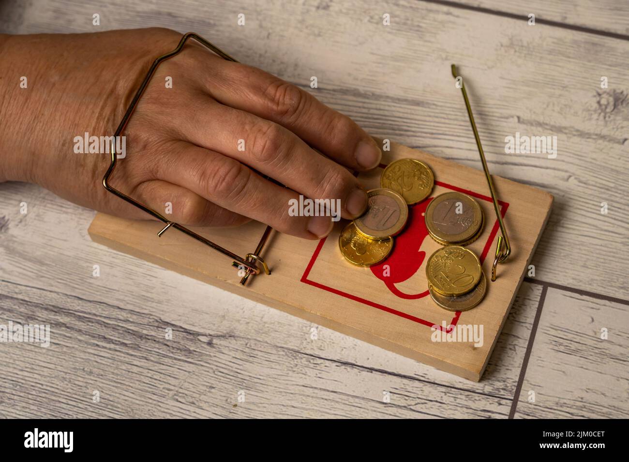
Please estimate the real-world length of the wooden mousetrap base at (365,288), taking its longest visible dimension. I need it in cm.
About 17.6 cm.
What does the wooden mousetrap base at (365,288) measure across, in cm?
About 8.0 cm.
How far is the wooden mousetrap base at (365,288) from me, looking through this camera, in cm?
About 37.2 cm.
